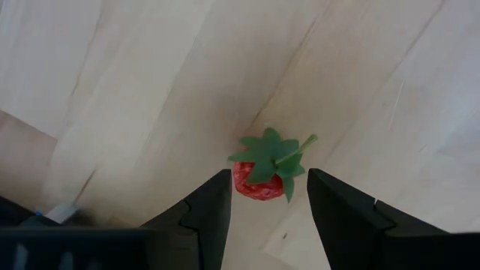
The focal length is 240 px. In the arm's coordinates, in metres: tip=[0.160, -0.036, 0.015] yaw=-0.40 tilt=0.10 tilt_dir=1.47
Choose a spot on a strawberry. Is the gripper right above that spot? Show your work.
Strawberry: pixel (260, 174)
Where the gripper would land: (264, 176)
Error right in the picture ≈ -0.002 m
Error up in the picture ≈ 0.000 m
Picture right, in the arm's axes = (cos(yaw), sin(yaw)) = (cos(-0.40), sin(-0.40)) = (0.921, -0.389)
Picture up, in the arm's axes = (-sin(yaw), cos(yaw)) = (0.389, 0.921)
Move = error right × picture right + error up × picture up = -0.002 × (0.921, -0.389) + 0.000 × (0.389, 0.921) = (-0.002, 0.001) m
Target = tip + move = (0.160, -0.036) + (-0.002, 0.001) = (0.158, -0.035) m
Length of the move = √((-0.002)² + 0.001²) = 0.002 m
Lined up (within 0.02 m)? 0.002 < 0.02, so yes
